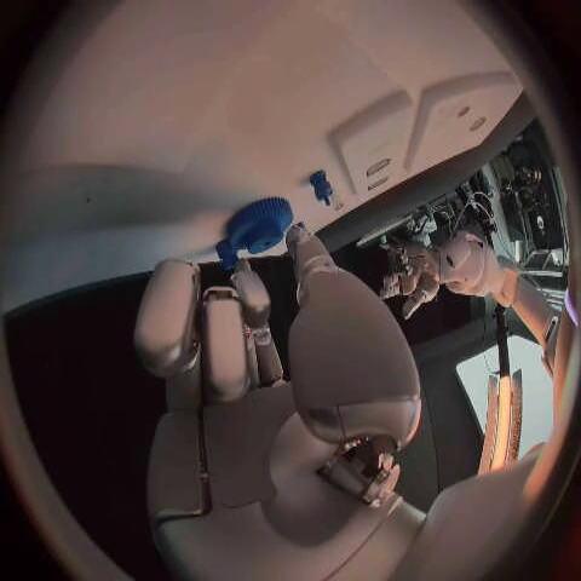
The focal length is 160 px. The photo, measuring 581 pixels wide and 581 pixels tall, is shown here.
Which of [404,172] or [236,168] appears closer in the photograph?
[236,168]

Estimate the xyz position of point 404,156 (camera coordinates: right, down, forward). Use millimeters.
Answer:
(110, -99, 107)

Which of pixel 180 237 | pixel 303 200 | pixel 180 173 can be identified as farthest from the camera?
pixel 303 200

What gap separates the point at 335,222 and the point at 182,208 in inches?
9.33

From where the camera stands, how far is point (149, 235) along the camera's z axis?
0.273 ft

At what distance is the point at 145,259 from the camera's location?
103 mm

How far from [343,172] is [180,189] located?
0.120 m

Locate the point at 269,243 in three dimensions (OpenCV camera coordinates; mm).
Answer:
(-15, -34, 146)

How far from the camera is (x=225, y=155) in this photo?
6.4 cm

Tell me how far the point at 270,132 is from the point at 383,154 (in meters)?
0.090

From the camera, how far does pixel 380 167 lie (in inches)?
4.45

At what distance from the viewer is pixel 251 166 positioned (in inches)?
3.13

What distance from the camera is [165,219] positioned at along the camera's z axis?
0.080m

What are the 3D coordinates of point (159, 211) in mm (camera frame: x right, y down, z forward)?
(-72, -36, 72)

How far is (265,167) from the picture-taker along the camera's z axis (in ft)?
0.279

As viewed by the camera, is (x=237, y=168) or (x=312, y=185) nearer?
(x=237, y=168)

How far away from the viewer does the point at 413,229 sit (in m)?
1.184

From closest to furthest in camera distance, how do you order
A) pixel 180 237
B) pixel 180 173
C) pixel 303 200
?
pixel 180 173 < pixel 180 237 < pixel 303 200

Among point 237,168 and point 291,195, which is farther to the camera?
point 291,195

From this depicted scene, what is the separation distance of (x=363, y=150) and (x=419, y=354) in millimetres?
2818

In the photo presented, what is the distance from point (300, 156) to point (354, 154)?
0.036 metres

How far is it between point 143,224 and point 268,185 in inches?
3.25

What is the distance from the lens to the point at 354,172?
111 mm
